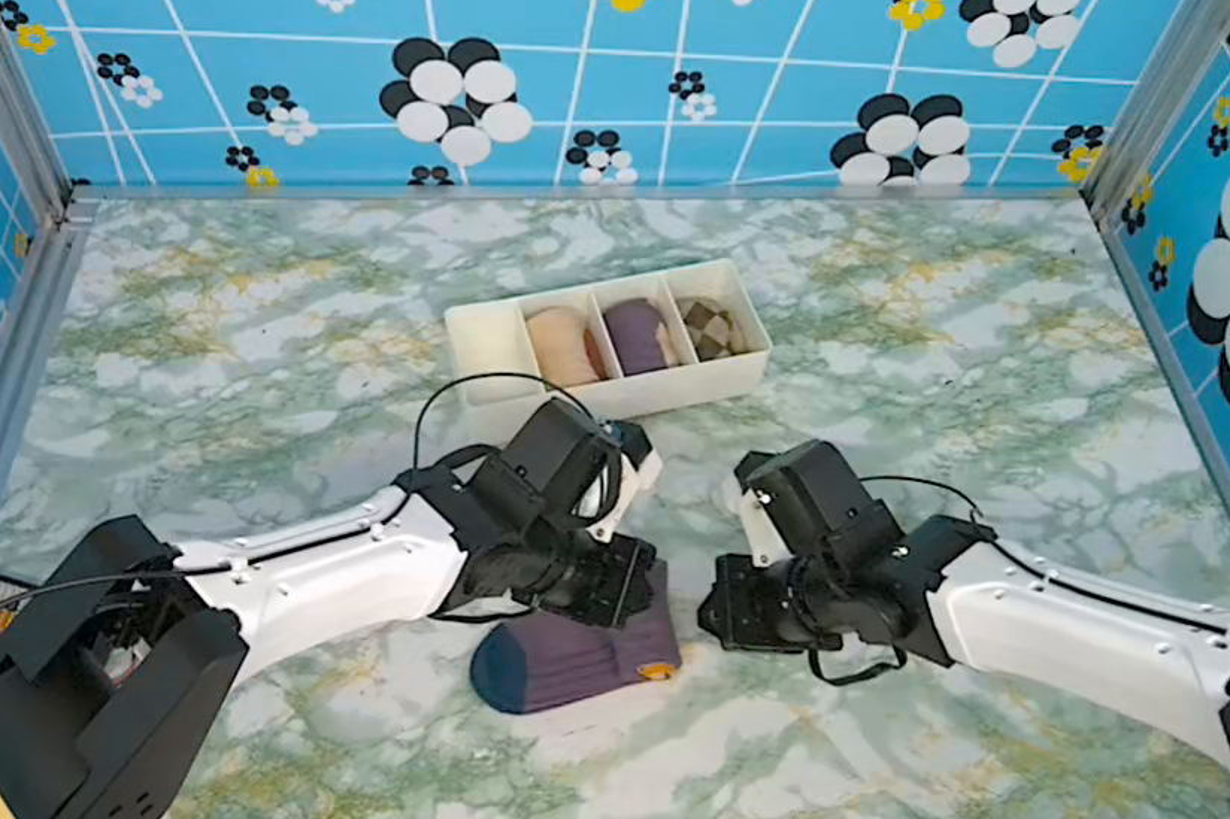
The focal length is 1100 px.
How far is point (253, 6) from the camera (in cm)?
109.3
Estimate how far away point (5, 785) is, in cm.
46.2
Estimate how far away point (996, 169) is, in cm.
124.7
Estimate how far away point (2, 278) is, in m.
1.17
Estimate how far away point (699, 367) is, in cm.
100.3
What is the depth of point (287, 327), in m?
1.12
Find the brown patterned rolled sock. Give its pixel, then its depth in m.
(708, 322), 1.048 m
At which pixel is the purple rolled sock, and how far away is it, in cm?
(633, 324), 105.0 cm
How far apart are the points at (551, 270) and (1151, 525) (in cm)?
60.2
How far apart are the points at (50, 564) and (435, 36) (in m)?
0.61
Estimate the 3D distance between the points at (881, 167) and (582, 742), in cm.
72.8
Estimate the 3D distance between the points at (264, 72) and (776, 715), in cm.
78.1
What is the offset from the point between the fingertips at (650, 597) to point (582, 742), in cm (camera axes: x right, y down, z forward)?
-5.3, 11.1, -0.4
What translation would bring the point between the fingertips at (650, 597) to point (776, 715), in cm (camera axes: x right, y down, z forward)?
10.1, 9.6, 1.0
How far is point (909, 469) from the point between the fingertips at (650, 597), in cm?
30.4
